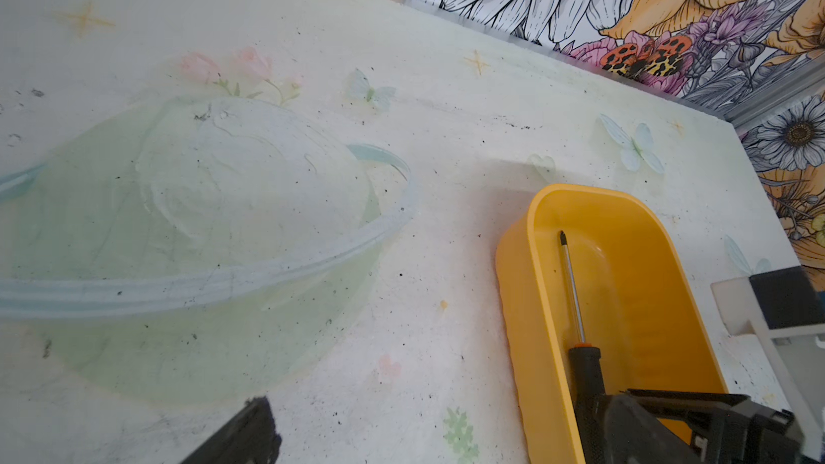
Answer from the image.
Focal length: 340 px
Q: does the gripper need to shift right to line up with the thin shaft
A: Yep
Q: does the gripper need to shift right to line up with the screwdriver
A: Yep
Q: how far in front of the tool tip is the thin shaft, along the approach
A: Roughly 22.9 centimetres
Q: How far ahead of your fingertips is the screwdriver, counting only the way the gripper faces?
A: Roughly 13.3 centimetres
